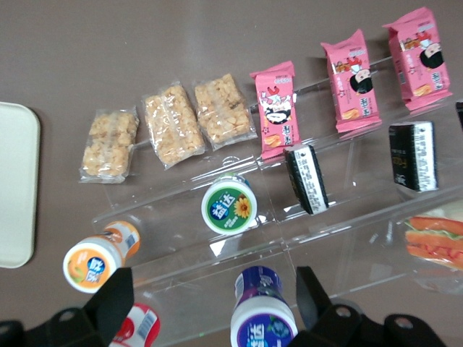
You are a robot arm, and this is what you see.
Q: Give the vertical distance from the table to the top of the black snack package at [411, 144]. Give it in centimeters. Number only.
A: 14.2
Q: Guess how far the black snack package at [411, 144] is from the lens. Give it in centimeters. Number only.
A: 29.4
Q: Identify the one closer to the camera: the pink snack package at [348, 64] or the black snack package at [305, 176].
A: black snack package
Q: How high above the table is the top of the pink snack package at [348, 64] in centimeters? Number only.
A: 6.6
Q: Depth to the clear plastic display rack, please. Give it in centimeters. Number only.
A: 45.8
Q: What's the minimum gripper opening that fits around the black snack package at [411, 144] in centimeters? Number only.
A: 4.6
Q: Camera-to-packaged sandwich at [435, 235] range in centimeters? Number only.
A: 26.3
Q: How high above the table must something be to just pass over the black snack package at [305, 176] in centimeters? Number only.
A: 14.2
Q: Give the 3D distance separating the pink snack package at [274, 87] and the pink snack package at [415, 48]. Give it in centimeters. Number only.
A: 18.6
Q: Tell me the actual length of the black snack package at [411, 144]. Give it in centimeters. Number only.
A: 7.4
